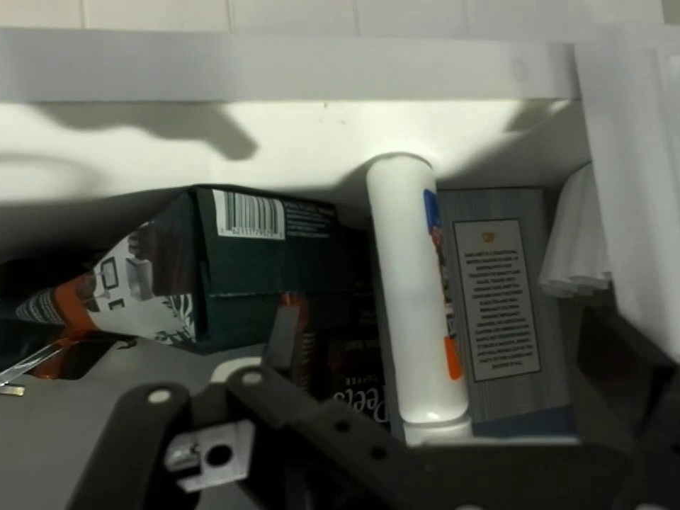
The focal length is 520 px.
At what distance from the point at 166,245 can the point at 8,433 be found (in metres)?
0.261

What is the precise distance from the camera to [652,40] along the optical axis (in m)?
0.147

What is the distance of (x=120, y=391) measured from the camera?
38.9cm

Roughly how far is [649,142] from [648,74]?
20 millimetres

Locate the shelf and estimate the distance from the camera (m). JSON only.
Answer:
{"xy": [313, 138], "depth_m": 0.167}

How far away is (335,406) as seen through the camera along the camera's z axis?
3.80 inches

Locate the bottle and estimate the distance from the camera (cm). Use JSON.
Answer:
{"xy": [418, 298], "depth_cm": 19.2}

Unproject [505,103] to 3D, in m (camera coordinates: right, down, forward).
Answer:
(0.050, -0.046, 0.156)

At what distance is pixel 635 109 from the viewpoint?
14.5 centimetres

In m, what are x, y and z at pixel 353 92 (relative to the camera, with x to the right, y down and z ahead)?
(0.004, -0.044, 0.142)

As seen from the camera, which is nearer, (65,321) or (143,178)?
(143,178)

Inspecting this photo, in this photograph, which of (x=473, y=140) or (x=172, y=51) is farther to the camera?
(x=473, y=140)

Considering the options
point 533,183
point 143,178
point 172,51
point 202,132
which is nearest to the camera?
point 172,51

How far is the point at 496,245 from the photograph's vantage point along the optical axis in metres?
0.268

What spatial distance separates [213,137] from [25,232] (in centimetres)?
13.7

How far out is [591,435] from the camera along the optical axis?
10.28 inches

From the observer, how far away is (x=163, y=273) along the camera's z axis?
206mm

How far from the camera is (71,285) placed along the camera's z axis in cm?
21.8

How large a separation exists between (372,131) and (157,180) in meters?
0.081
